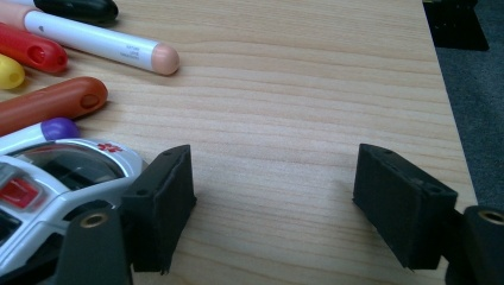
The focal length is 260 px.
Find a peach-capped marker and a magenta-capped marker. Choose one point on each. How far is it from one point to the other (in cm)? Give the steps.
Peach-capped marker: pixel (139, 51), depth ~ 13.3 cm
Magenta-capped marker: pixel (55, 128), depth ~ 10.7 cm
Difference in the image plane ~ 4.8 cm
Depth difference = 13.3 - 10.7 = 2.6 cm
Distance = sqrt(difference in the image plane**2 + depth difference**2) = sqrt(4.8**2 + 2.6**2) = 5.5 cm
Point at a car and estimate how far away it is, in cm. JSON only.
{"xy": [67, 176], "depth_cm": 8.9}
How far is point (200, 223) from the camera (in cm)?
10.2
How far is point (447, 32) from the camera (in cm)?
94.8
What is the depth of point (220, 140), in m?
0.12
